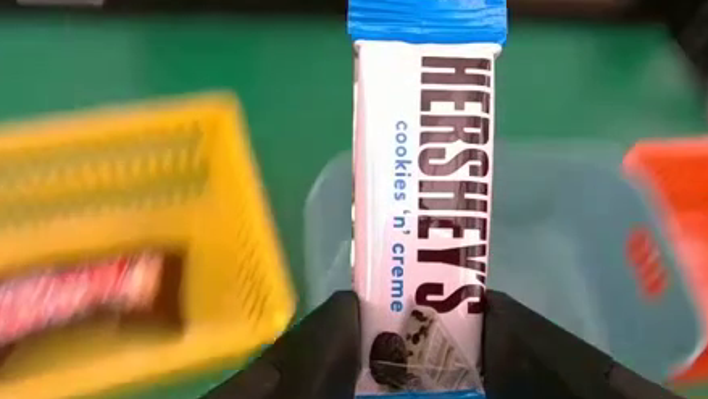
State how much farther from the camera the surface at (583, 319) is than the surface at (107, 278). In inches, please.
1.6in
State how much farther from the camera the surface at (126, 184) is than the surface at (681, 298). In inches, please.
1.3in
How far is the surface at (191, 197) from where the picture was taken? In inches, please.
10.3in
